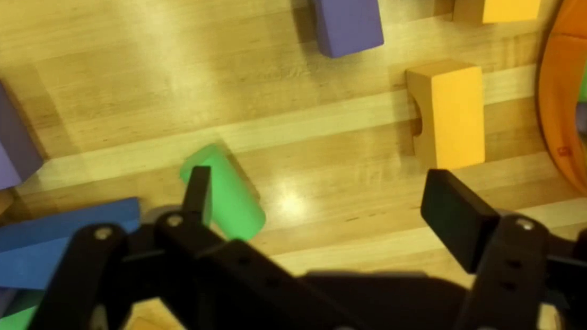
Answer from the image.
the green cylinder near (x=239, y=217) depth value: 30.2 centimetres
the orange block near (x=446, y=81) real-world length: 8.0 centimetres
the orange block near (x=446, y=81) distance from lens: 27.2 centimetres
